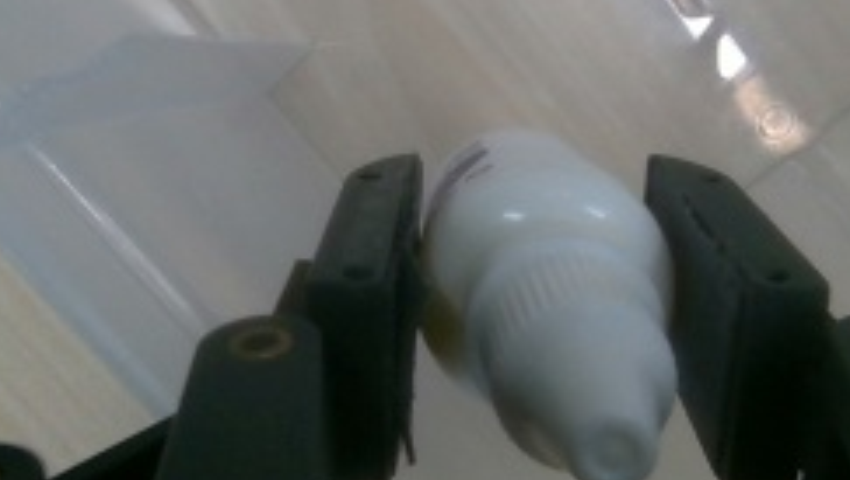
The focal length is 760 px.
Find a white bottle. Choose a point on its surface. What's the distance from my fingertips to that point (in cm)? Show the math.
Where the fingertips would meet: pixel (520, 208), depth ≈ 11.2 cm
White bottle: pixel (547, 250), depth ≈ 8.1 cm
Ahead = object depth − fingertip depth = 8.1 − 11.2 = -3.1 cm
Right of the fingertips ≈ 0.0 cm
Down from the fingertips ≈ 0.3 cm
Straight-line distance = √(ahead² + right² + down²) = √((-3.1)² + 0.0² + 0.3²) = 3.1 cm
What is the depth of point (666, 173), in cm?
10.1
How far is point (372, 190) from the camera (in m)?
0.097
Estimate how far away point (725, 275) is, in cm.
7.8
